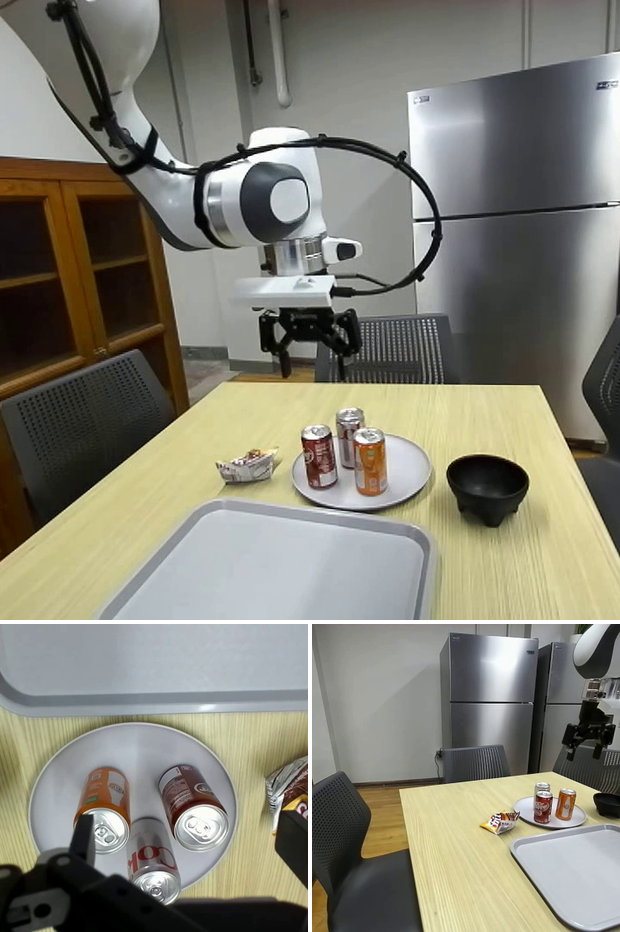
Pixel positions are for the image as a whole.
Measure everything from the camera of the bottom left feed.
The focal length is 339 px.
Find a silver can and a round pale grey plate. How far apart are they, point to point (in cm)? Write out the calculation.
Silver can: pixel (152, 856), depth ≈ 36.9 cm
Round pale grey plate: pixel (138, 742), depth ≈ 39.5 cm
Offset in the image plane ≈ 12.9 cm
Depth offset = 39.5 - 36.9 = 2.6 cm
Distance = sqrt(offset in the image plane^2 + depth offset^2) = sqrt(12.9^2 + 2.6^2) = 13.2 cm
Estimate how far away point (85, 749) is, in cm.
39.5
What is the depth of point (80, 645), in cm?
35.0
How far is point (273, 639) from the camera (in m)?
0.35
